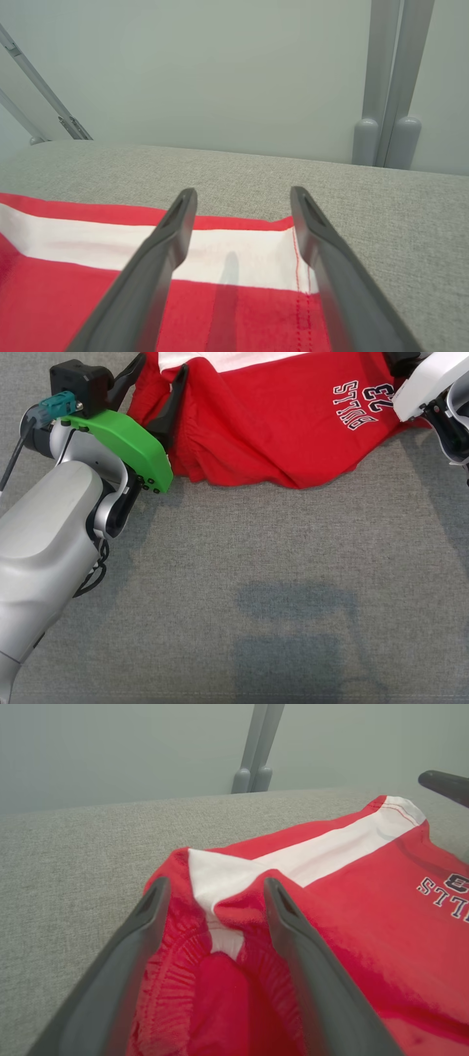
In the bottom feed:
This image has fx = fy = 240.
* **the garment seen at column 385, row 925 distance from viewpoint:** 6 inches
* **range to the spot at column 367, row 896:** 7 inches
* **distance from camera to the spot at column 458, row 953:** 6 inches
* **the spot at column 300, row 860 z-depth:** 7 inches
